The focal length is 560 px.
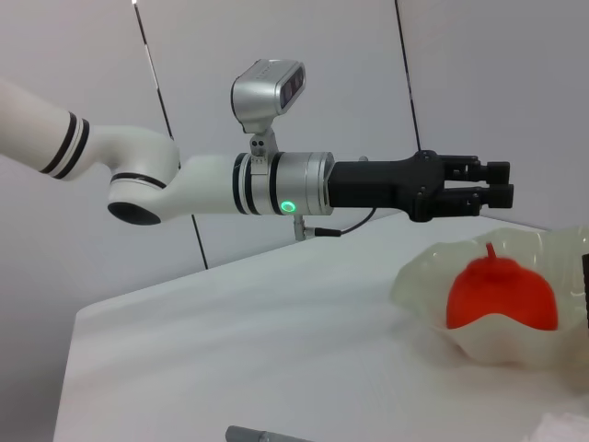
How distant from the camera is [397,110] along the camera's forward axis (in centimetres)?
94.8

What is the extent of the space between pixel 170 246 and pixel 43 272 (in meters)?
0.183

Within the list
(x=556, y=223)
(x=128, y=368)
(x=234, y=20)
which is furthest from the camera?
(x=234, y=20)

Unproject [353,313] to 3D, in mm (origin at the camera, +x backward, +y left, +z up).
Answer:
(-595, -57, -98)

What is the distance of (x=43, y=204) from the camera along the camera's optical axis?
812 mm

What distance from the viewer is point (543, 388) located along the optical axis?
398 mm

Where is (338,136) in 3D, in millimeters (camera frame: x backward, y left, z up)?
(-929, -63, 143)

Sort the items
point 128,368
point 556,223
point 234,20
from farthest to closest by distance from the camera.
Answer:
point 234,20 > point 556,223 > point 128,368

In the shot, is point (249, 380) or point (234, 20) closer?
point (249, 380)

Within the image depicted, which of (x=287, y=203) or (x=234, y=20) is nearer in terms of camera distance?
(x=287, y=203)

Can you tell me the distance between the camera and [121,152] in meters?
0.509

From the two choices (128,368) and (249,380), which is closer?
(249,380)

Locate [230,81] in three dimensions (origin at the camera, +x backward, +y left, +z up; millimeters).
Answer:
(-866, 109, 218)

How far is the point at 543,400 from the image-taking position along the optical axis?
38.5 cm

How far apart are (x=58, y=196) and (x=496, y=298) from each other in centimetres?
63.7

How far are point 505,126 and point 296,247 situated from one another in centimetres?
36.0

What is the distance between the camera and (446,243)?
1.864 feet

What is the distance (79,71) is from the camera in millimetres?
798

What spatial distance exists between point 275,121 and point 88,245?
1.129 feet

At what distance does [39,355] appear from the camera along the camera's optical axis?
0.834 metres

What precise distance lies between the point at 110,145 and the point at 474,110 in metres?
0.521

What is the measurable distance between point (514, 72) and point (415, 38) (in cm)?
23.1

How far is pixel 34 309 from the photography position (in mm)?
820
